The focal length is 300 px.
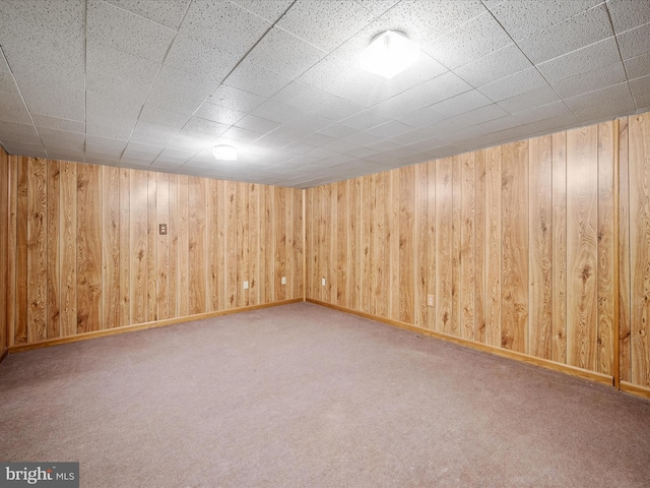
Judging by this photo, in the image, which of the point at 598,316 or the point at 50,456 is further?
the point at 598,316

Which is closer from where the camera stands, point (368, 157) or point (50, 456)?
point (50, 456)

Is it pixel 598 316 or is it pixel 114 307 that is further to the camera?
pixel 114 307

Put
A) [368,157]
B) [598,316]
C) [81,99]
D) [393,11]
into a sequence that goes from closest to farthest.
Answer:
1. [393,11]
2. [81,99]
3. [598,316]
4. [368,157]

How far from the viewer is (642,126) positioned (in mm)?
2352

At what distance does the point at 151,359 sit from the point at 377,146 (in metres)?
3.33

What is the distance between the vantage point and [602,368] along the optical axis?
2559 mm

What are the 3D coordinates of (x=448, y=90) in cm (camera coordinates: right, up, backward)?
(82, 101, -196)

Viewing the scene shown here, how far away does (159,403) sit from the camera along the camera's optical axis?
7.54 feet

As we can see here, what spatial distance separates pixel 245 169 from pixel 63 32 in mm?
2845

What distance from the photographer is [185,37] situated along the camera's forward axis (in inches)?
56.1

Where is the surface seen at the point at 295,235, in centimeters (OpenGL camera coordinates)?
(-60, 17, -596)

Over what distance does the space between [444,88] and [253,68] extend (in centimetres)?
122

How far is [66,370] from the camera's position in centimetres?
288

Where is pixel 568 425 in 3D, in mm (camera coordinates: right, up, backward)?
(1643, -1224, -1998)

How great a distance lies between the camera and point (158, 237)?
4.39 meters

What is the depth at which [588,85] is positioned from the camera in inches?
74.7

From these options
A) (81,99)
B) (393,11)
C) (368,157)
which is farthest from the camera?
(368,157)

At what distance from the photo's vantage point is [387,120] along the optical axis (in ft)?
8.16

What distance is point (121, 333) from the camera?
158 inches

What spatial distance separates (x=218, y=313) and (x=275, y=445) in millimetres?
3410

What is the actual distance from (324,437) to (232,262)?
3698 millimetres

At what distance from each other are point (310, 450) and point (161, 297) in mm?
3563
